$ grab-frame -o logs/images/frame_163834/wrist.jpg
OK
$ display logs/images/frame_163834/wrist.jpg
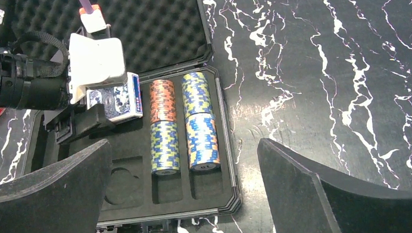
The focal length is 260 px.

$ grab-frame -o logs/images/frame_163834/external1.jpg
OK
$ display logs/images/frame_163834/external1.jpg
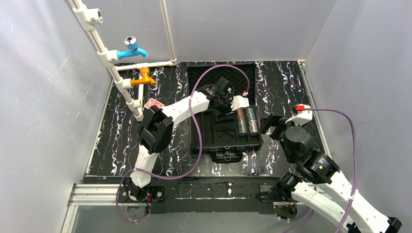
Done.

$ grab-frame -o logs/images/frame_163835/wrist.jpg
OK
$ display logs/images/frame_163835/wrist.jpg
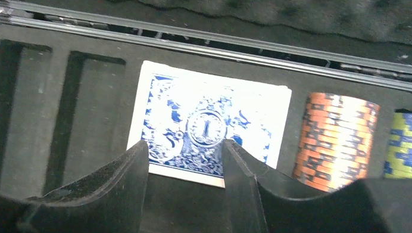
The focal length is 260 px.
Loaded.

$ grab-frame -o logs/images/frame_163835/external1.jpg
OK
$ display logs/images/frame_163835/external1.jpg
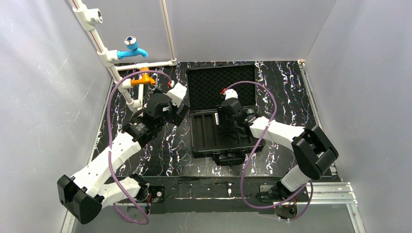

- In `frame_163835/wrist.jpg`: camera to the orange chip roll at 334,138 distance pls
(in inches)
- 6 in
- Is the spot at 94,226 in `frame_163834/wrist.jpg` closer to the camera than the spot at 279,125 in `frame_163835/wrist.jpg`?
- Yes
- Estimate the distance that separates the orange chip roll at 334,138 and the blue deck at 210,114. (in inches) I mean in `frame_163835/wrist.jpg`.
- 3 in
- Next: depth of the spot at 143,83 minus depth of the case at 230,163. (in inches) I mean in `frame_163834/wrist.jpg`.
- 3 in
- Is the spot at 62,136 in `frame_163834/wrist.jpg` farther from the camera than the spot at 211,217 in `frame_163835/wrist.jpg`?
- Yes
